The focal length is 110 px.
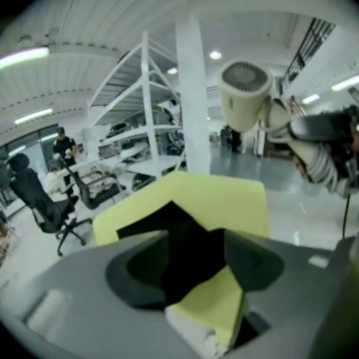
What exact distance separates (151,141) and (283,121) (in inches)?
37.15

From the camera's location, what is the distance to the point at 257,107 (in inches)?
3.93

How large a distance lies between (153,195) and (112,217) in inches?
8.49

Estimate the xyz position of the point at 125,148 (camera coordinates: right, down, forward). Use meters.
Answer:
(-0.778, -0.438, 1.425)

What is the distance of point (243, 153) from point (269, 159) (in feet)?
2.793

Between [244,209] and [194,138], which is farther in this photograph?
[194,138]

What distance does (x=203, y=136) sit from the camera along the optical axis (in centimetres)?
116.6

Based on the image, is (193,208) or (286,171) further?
(286,171)

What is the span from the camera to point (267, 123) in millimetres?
105

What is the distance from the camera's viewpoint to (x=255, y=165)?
1862 millimetres

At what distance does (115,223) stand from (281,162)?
3.101 meters

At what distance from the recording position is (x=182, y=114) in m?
1.088

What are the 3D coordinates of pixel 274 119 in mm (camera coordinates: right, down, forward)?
(121, -80, 94)

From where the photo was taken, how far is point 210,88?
196.16 inches

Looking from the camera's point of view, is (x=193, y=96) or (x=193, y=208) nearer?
(x=193, y=208)

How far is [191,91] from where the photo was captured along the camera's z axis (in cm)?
94.4

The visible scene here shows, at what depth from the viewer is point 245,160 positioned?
2.225 m

